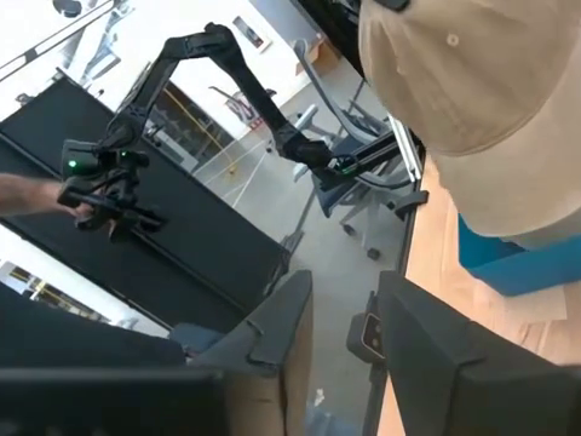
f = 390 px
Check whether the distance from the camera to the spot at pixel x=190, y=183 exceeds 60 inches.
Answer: yes
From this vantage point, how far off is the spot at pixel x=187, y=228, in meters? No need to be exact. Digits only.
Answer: 2.44
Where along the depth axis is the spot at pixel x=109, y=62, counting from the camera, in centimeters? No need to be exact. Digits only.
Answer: 443
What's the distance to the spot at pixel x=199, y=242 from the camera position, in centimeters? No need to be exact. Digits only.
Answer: 244
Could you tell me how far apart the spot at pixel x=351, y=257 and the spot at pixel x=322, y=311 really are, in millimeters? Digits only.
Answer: 358
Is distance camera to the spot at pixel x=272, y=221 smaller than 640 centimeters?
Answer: yes
